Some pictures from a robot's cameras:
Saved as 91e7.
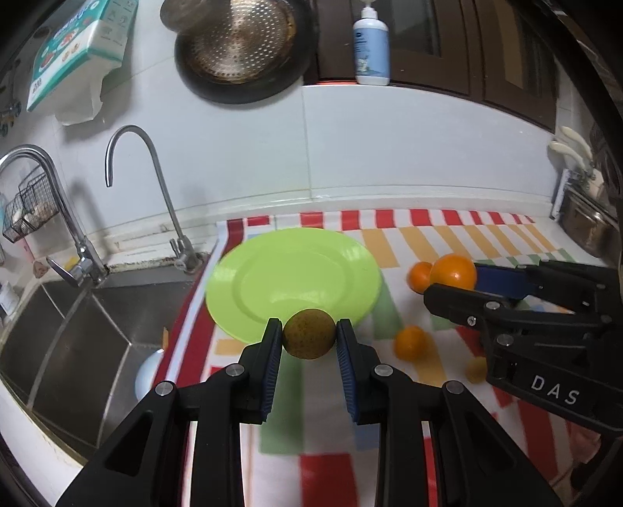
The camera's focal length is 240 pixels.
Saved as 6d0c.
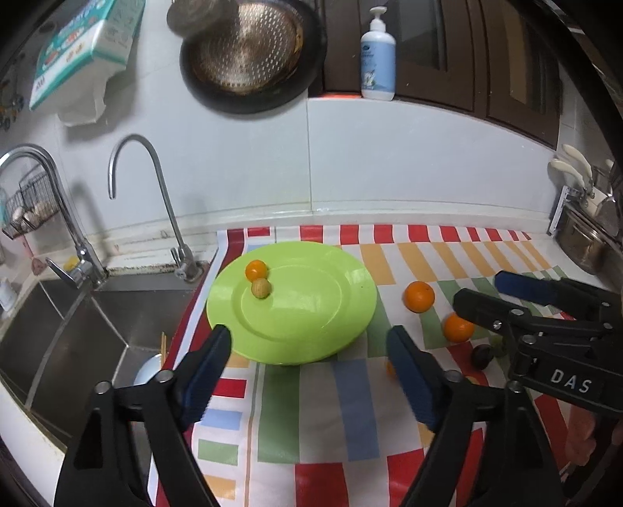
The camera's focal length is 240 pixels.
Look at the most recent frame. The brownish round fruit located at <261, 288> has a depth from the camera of 30.1 cm.
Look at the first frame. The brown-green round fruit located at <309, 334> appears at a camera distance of 11.2 cm.
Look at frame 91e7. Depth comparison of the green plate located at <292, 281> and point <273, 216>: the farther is point <273, 216>.
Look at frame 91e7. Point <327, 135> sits 35.2 cm from the camera.
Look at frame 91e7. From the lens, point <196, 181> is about 38.5 cm away.
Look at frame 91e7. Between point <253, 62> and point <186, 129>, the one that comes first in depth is point <253, 62>.
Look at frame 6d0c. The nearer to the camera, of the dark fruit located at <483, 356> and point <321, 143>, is the dark fruit located at <483, 356>.
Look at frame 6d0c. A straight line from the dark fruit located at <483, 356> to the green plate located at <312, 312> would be 21.3 cm long.
